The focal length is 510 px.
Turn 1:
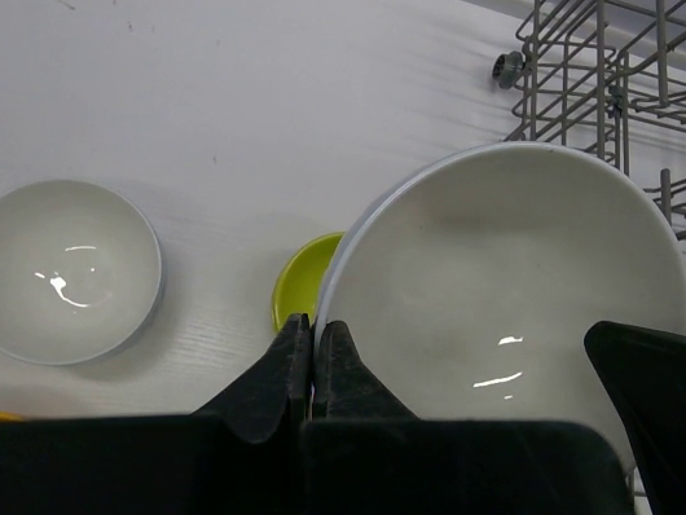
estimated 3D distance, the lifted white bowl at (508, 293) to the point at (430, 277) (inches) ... 1.2
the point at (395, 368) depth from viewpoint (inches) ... 7.3
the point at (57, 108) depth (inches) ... 16.5
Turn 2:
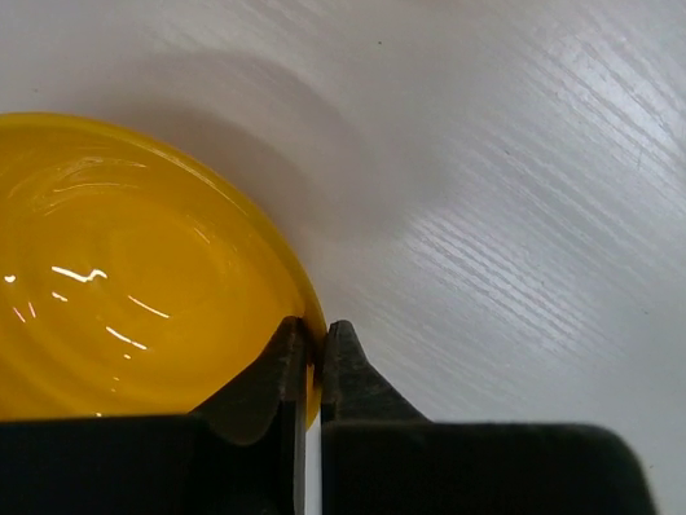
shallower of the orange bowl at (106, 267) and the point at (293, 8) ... point at (293, 8)
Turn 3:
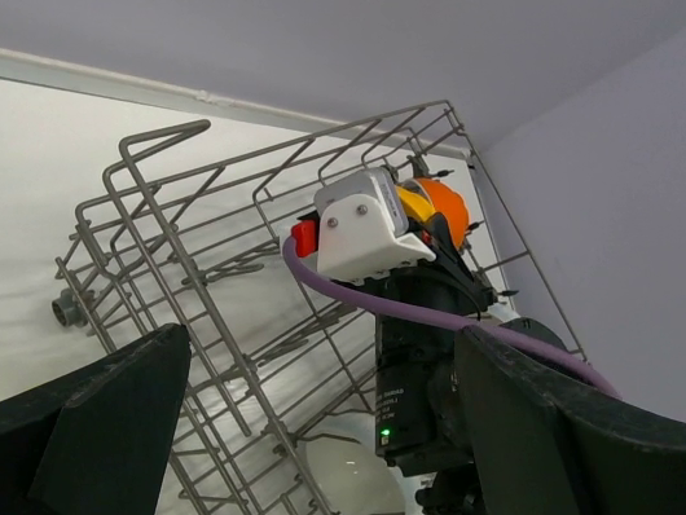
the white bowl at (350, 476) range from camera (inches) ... 19.1
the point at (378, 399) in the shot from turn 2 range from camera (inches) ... 3.3
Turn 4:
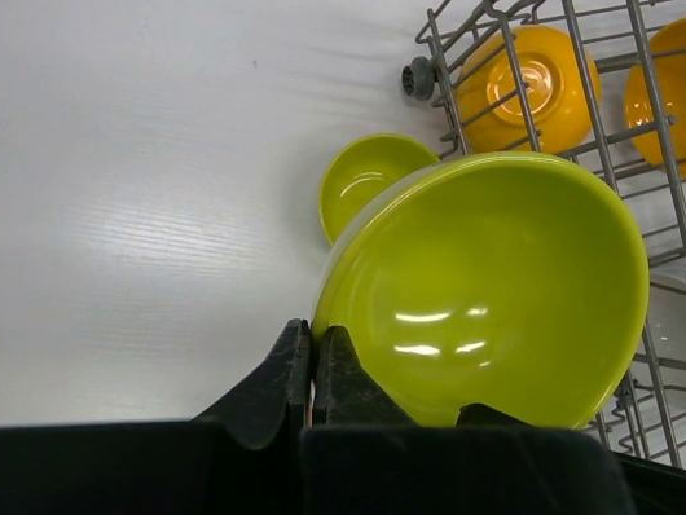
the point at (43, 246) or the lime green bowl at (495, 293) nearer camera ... lime green bowl at (495, 293)
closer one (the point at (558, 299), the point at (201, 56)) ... point at (558, 299)
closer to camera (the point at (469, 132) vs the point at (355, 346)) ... point at (355, 346)
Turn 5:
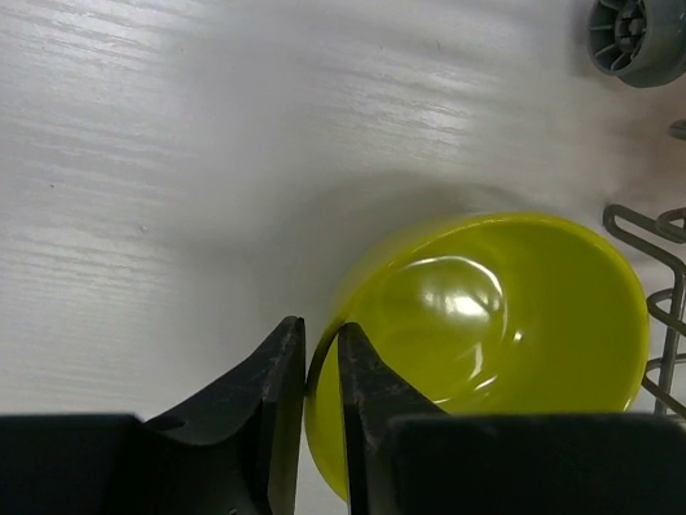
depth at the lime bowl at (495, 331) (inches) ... 7.7
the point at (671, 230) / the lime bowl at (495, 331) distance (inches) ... 2.7
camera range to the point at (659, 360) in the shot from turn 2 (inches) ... 7.2
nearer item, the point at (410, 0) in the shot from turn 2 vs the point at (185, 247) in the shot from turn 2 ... point at (410, 0) in the shot from turn 2
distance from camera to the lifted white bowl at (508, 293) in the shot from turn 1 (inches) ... 7.5
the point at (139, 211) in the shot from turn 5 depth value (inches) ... 6.4
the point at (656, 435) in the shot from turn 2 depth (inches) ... 7.8
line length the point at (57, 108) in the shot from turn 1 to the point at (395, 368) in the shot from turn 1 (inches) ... 15.2
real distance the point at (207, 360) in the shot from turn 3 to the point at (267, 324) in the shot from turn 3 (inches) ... 9.6
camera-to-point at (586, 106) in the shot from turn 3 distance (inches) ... 32.1
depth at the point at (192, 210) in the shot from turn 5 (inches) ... 6.6
